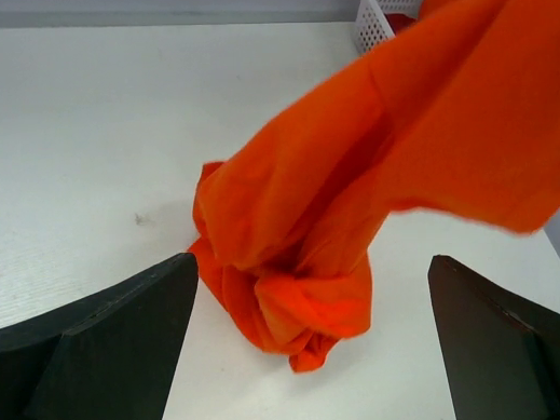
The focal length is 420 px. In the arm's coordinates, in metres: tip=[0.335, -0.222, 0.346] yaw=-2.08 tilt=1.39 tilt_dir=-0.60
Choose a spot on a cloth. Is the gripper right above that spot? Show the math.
Cloth: pixel (459, 119)
Going straight down, the gripper lands at: (174, 371)
Error right in the image ≈ 0.040 m
Error up in the image ≈ 0.049 m
Image right, in the arm's axes = (cos(yaw), sin(yaw)) = (cos(-2.08), sin(-2.08)) = (-0.487, -0.873)
Image up, in the arm's axes = (-sin(yaw), cos(yaw)) = (0.873, -0.487)
Move = error right × image right + error up × image up = 0.040 × (-0.487, -0.873) + 0.049 × (0.873, -0.487) = (0.023, -0.059) m
Goal = tip + move = (0.335, -0.222) + (0.023, -0.059) = (0.358, -0.281) m
Length of the move = √(0.023² + (-0.059)²) = 0.063 m
Lined up (within 0.02 m)? 0.063 ≥ 0.02, so no
